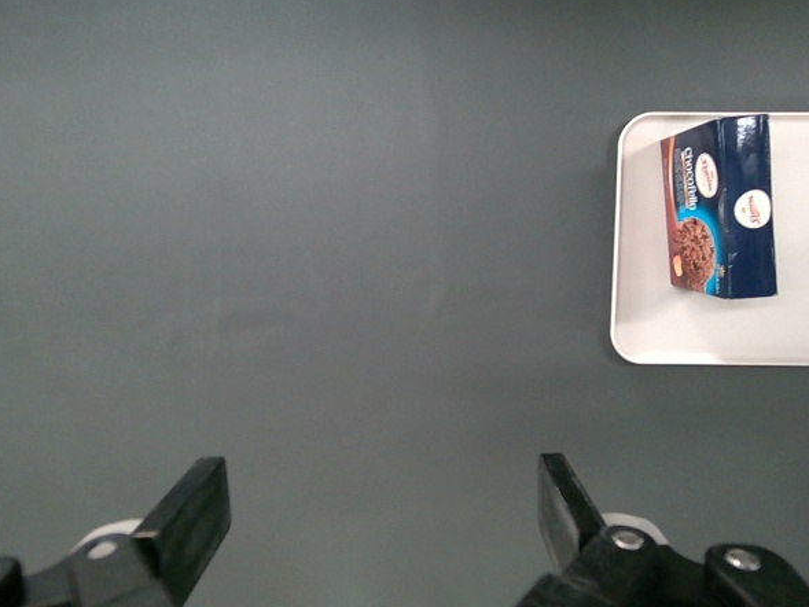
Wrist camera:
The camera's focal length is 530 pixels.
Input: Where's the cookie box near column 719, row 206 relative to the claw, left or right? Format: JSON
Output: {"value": "right"}
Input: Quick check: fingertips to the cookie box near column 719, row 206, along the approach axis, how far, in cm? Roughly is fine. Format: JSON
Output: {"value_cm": 30}
